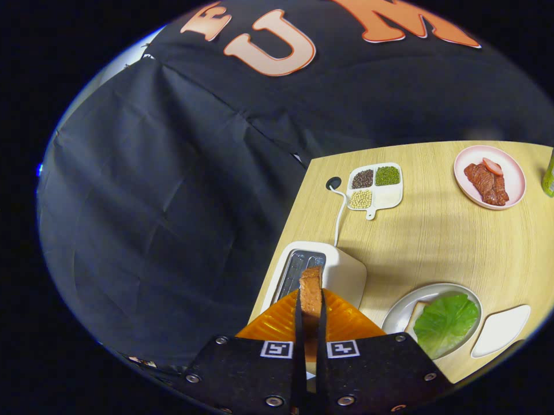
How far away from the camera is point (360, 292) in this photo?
0.311 metres

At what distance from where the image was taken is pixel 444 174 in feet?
1.077

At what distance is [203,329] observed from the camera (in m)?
0.687

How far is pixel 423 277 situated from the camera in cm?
25.9

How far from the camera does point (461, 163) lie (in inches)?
11.16

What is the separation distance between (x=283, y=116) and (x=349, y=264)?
77.4 centimetres

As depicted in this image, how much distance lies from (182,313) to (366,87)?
1.215 metres

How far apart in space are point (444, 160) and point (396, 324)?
47.8cm

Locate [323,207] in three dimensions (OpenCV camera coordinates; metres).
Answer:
(0.141, -0.002, 0.564)

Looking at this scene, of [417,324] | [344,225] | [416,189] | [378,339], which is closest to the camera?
[378,339]

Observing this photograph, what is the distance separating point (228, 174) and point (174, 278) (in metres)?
0.612

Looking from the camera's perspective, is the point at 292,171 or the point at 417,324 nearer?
the point at 417,324

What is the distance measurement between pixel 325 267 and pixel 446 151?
19.34 inches

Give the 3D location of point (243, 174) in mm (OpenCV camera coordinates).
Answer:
(-175, -188, 939)

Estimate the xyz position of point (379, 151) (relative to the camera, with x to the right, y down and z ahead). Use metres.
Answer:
(0.328, -0.218, 0.534)

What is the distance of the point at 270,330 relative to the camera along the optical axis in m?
0.081

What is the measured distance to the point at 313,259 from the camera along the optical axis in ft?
0.934

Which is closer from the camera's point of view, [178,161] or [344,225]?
[344,225]

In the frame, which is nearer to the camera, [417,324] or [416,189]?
[417,324]

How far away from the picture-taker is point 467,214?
244 mm

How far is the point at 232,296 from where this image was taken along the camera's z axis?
0.845m

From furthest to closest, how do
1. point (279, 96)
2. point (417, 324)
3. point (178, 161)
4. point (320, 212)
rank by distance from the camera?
point (178, 161)
point (279, 96)
point (320, 212)
point (417, 324)

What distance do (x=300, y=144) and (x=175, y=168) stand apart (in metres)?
0.608
